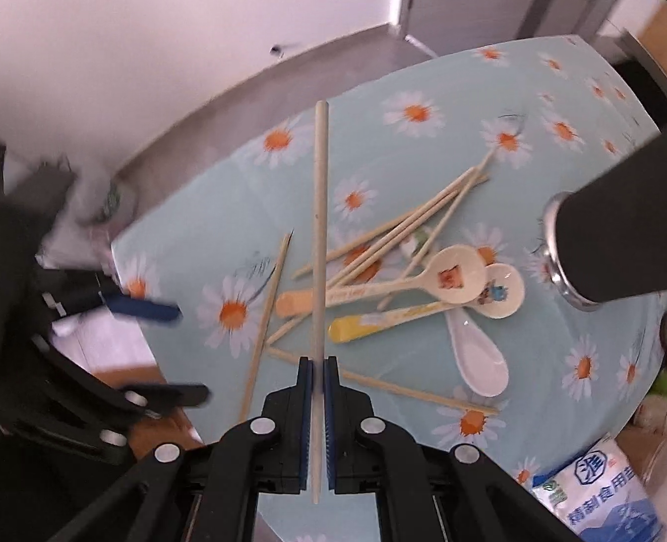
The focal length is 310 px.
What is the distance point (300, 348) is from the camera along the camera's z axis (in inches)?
8.24

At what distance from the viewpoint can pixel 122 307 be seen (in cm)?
16.7

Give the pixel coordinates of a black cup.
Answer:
(626,240)

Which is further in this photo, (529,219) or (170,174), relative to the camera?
(170,174)

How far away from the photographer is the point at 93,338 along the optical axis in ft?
3.497

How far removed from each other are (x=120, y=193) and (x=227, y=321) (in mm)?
1306

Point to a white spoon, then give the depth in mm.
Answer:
(477,355), 195 mm

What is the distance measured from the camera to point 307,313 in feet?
0.686

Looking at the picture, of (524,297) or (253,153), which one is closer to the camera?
(524,297)

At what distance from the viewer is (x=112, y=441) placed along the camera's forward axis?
88 mm

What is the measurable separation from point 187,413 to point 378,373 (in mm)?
153

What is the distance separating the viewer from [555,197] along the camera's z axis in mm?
229

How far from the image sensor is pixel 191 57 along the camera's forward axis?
0.963m

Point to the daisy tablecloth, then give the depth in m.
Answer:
(199,220), 0.231 m

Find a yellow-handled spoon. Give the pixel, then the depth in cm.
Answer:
[393, 318], 20.8 cm

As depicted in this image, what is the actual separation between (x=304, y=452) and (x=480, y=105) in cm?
32.3

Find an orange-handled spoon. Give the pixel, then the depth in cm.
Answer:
(417, 280), 20.6 cm

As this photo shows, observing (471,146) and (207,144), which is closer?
(471,146)

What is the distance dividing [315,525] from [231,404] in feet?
0.406

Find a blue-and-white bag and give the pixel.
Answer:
[601, 489]

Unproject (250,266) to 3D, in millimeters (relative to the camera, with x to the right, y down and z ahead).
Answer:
(-62, -4, 222)

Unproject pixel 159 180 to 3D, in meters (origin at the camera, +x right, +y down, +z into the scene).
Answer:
(-0.801, -0.437, 1.216)

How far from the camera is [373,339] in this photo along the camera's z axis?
0.210 meters
